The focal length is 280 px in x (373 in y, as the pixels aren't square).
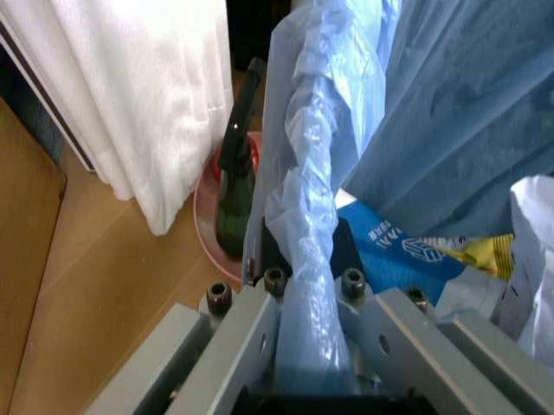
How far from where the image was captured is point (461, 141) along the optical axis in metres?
0.195

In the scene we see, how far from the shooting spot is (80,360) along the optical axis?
390 millimetres

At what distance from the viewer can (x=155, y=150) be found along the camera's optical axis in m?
0.388

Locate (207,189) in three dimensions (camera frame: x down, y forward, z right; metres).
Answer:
(-0.024, 0.486, -0.119)

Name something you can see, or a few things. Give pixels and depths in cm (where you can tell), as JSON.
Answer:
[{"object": "pink dish", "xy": [208, 230], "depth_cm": 46.0}, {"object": "green bottle", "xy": [235, 194], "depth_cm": 36.2}, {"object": "blue printed wrapper", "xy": [394, 251]}, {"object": "white curtain", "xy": [130, 95], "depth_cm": 32.0}]

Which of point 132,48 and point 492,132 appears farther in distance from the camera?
point 132,48

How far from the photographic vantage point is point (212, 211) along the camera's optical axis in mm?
479

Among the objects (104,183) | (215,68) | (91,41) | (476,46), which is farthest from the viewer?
(104,183)

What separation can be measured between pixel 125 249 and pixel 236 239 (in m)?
0.191

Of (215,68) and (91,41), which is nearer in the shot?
(91,41)

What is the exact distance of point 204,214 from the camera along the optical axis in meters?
0.471

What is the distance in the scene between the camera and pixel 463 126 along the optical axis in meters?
0.191

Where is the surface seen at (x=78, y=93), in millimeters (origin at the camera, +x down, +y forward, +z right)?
(-105, 339, -242)

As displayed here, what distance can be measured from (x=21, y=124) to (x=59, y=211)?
12.6 cm

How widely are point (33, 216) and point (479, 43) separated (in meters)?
0.536

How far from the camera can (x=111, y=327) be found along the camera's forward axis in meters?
0.408

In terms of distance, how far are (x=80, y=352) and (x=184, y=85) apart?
1.047 feet

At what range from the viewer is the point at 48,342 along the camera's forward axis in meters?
0.394
